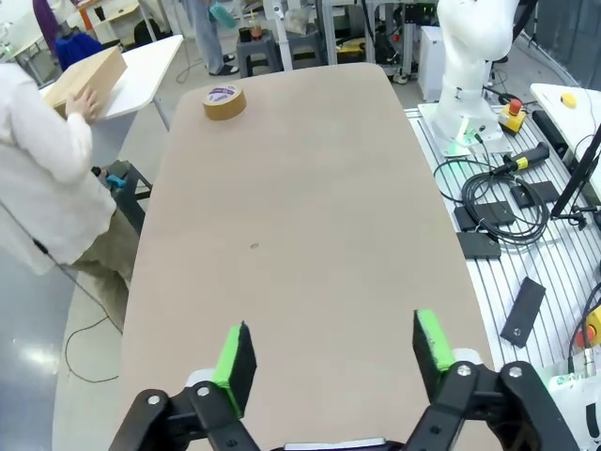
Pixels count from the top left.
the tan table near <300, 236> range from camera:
1.9ft
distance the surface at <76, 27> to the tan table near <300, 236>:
14.5ft
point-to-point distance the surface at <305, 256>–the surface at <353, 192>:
0.5ft
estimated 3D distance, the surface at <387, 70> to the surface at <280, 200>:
7.5ft
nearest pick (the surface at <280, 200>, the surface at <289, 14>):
the surface at <280, 200>
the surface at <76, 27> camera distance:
9.8ft
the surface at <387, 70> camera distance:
8.0ft
